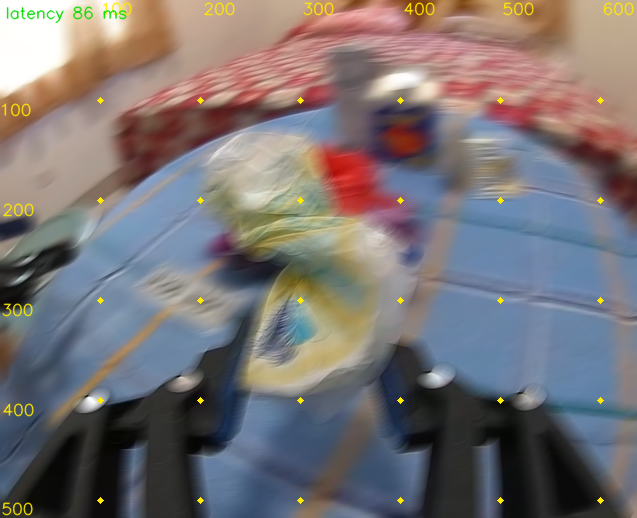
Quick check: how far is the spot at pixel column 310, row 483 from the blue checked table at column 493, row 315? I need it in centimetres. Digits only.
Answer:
14.6
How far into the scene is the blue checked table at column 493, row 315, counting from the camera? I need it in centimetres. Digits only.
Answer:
18.2
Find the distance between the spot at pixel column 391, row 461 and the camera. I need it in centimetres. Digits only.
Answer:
12.8
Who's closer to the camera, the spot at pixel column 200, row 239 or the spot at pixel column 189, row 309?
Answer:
spot at pixel column 189, row 309
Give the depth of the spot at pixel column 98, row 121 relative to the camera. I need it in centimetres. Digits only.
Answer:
148.9
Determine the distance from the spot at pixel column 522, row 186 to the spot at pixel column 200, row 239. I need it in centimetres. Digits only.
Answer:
32.1
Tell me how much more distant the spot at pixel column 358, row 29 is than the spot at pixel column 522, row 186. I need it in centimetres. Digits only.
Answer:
136.4
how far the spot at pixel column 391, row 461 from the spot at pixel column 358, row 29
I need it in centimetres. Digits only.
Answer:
216.7
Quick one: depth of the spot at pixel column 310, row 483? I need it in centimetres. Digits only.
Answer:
12.4
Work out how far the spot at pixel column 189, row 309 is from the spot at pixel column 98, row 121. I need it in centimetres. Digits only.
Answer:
198.6
